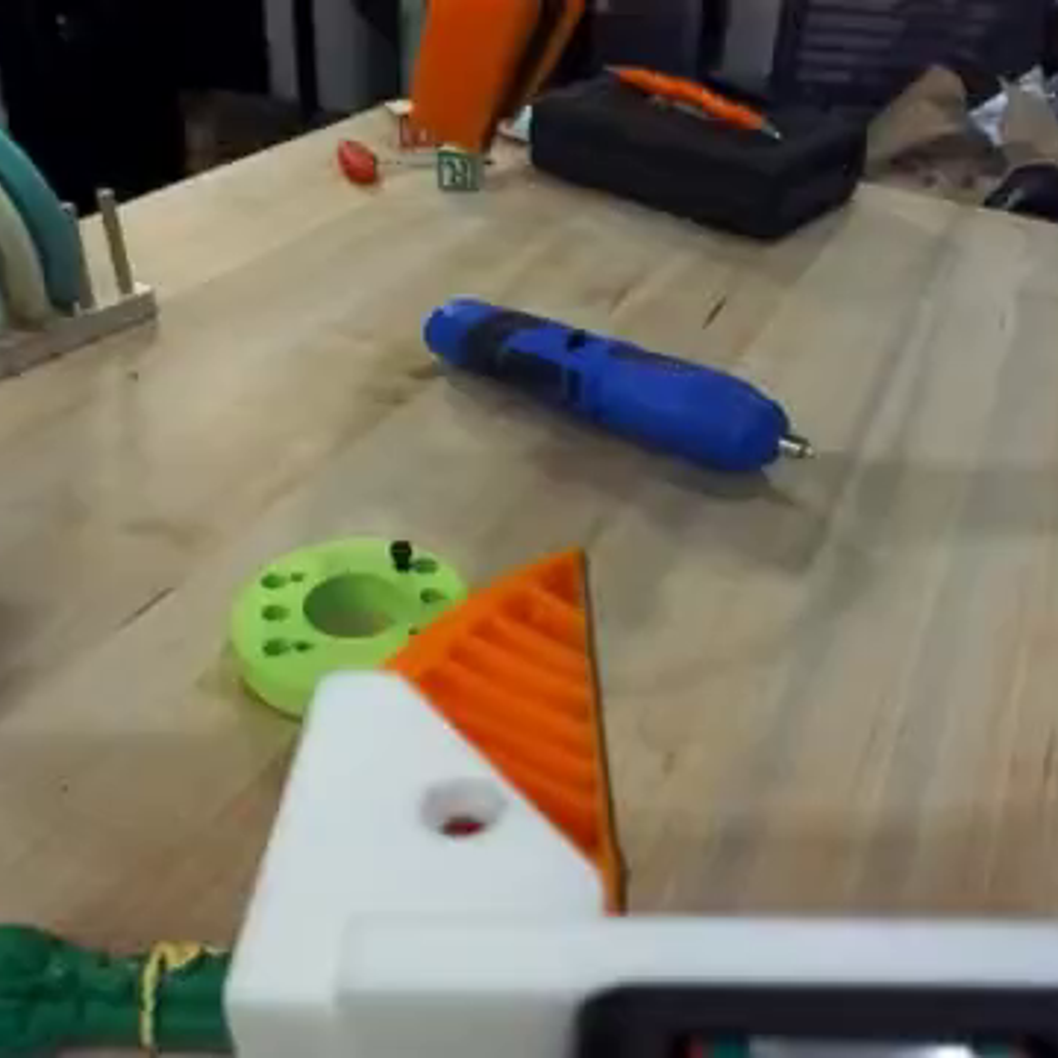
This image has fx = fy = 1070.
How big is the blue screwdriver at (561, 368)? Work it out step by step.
Actual size ≈ 21.7 cm
Edge pixels: (426, 323), (810, 451)
Size in pixels = √((810 - 426)² + (451 - 323)²) = 405 px
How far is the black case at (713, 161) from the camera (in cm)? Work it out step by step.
Actual size ≈ 26.1 cm
Edge pixels: (533, 132), (852, 185)
Size in pixels = √((852 - 533)² + (185 - 132)²) = 323 px
Distance from the camera = focal length × actual size / size in pixels = 1070 × 26.1 / 323 = 86.5 cm
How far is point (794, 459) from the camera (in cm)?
55.1
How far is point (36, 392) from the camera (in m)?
0.54
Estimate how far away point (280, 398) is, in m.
0.56
